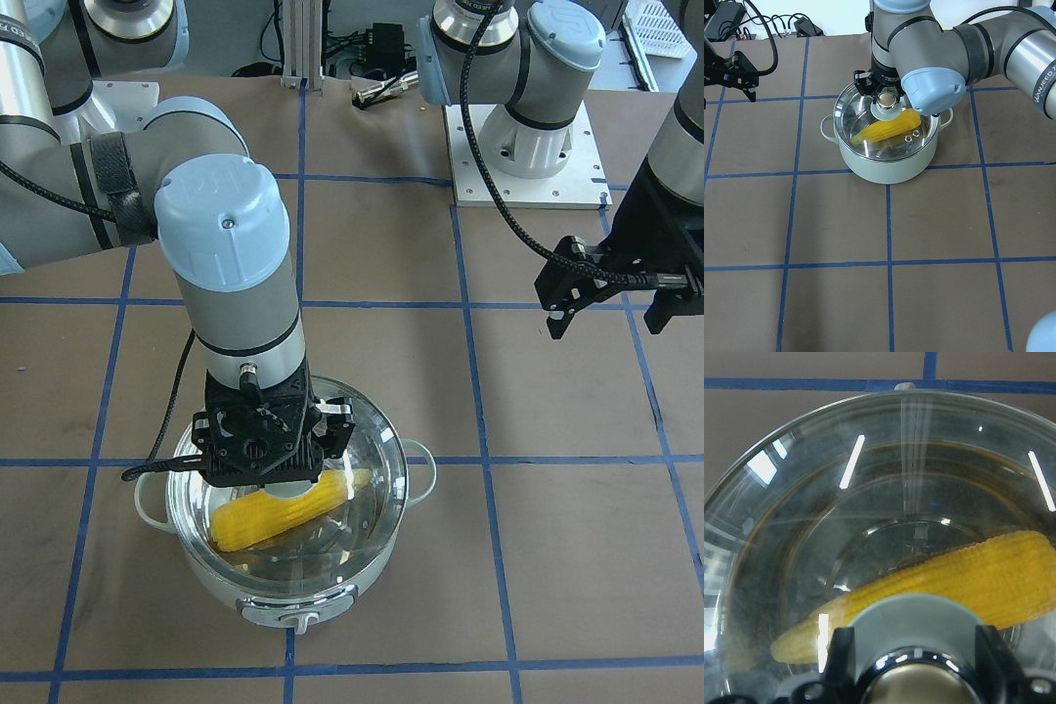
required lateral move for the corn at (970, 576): Right.
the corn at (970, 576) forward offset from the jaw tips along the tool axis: 0.071 meters.
